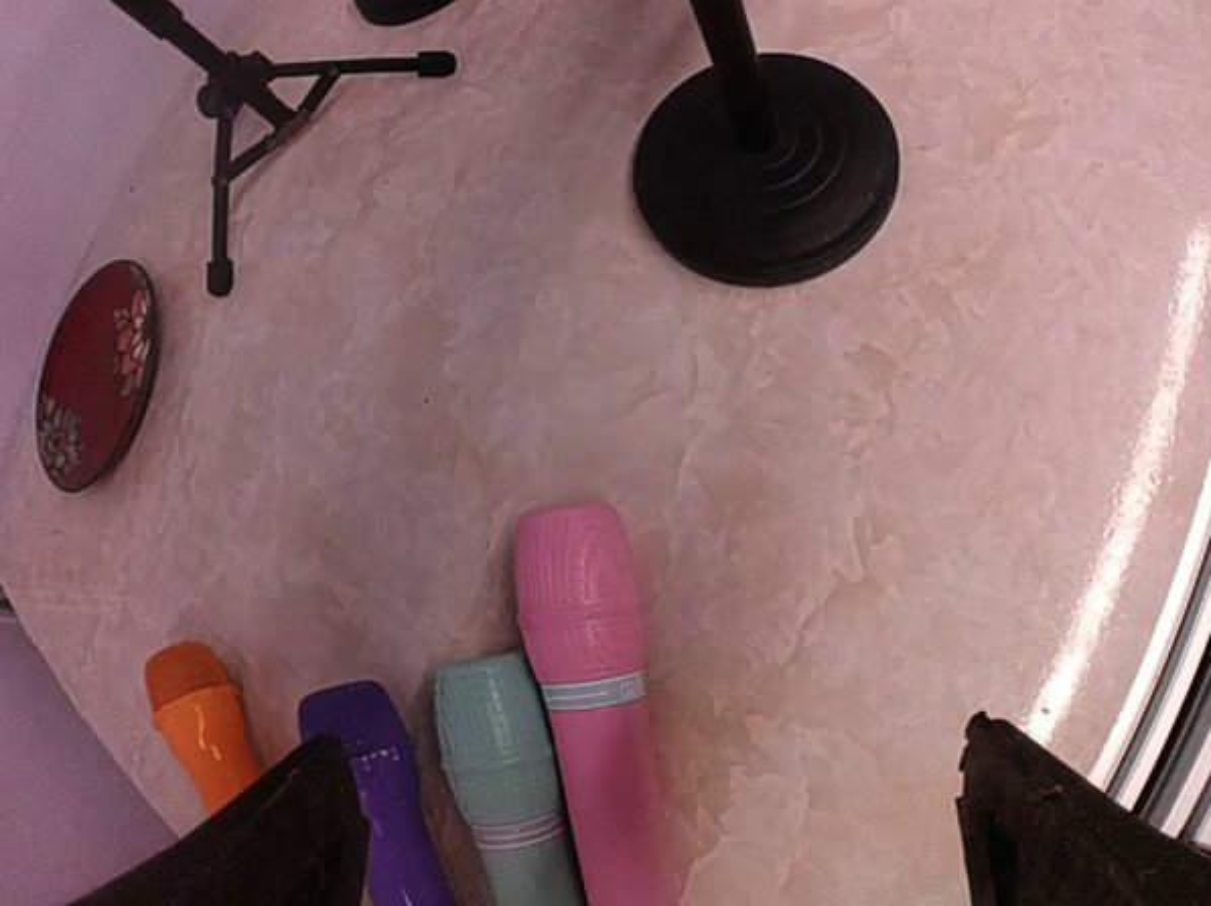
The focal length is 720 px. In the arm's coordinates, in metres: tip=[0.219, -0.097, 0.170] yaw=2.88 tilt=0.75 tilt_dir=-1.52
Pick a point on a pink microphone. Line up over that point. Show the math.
Pink microphone: at (579, 602)
Where the gripper would land: (785, 665)
Error right in the image ≈ -0.062 m
Error up in the image ≈ 0.025 m
Image right, in the arm's axes = (cos(yaw), sin(yaw)) = (cos(2.88), sin(2.88)) = (-0.966, 0.259)
Image up, in the arm's axes = (-sin(yaw), cos(yaw)) = (-0.259, -0.966)
Move = error right · image right + error up · image up = -0.062 · (-0.966, 0.259) + 0.025 · (-0.259, -0.966) = (0.053, -0.040) m
New position = tip + move = (0.219, -0.097) + (0.053, -0.040) = (0.272, -0.137) m
Length of the move = √(0.053² + (-0.040)²) = 0.066 m
Lined up before the move (within 0.02 m)? 0.066 ≥ 0.02, so no
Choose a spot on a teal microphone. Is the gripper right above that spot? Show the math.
Teal microphone: at (493, 734)
Where the gripper would land: (785, 665)
Error right in the image ≈ -0.094 m
Error up in the image ≈ -0.022 m
Image right, in the arm's axes = (cos(yaw), sin(yaw)) = (cos(2.88), sin(2.88)) = (-0.966, 0.259)
Image up, in the arm's axes = (-sin(yaw), cos(yaw)) = (-0.259, -0.966)
Move = error right · image right + error up · image up = -0.094 · (-0.966, 0.259) + (-0.022) · (-0.259, -0.966) = (0.097, -0.003) m
New position = tip + move = (0.219, -0.097) + (0.097, -0.003) = (0.316, -0.100) m
Length of the move = √(0.097² + (-0.003)²) = 0.097 m
Lined up (within 0.02 m)? 0.097 ≥ 0.02, so no
